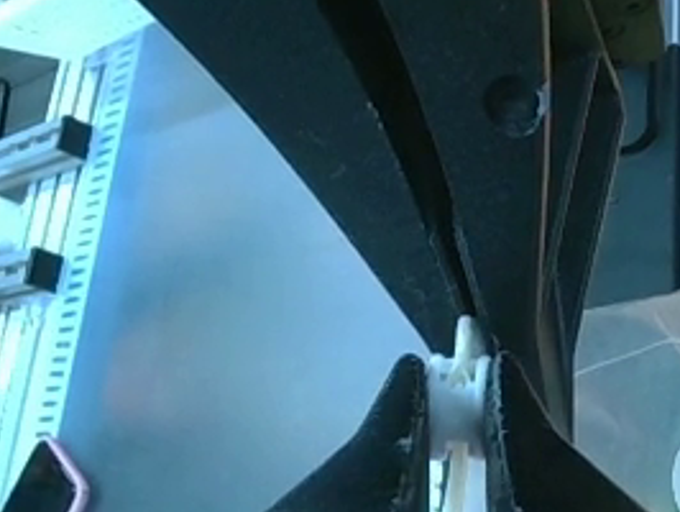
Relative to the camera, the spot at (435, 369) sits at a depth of 140 mm.
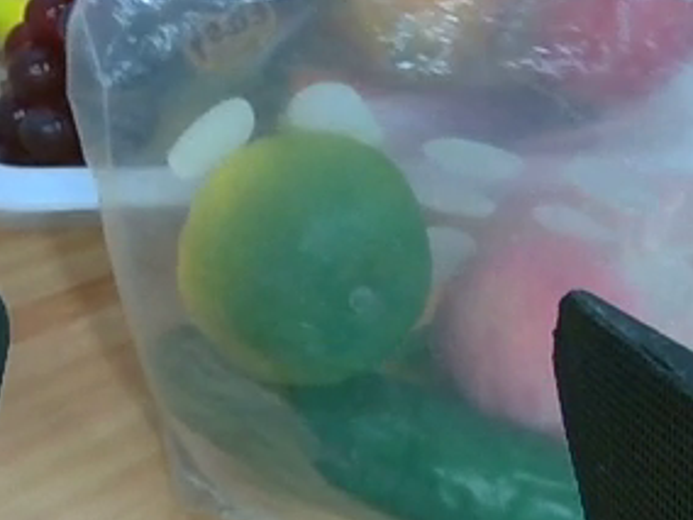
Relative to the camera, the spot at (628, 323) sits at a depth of 136 mm.
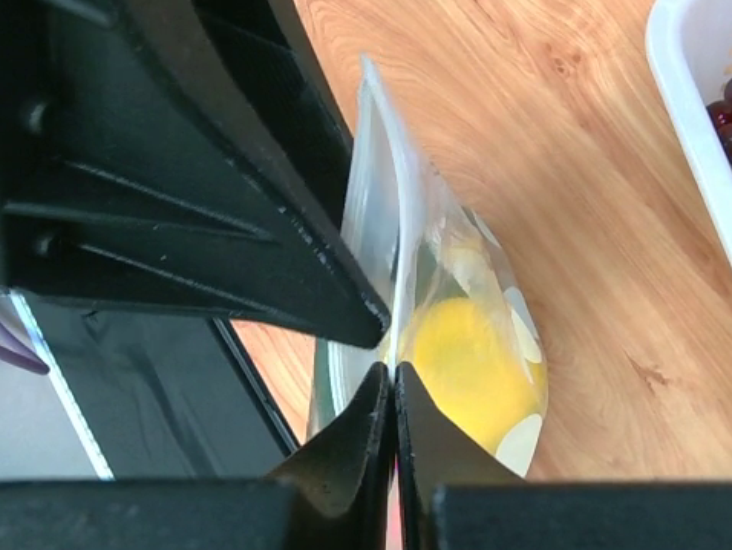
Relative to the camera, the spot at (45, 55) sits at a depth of 97 mm.
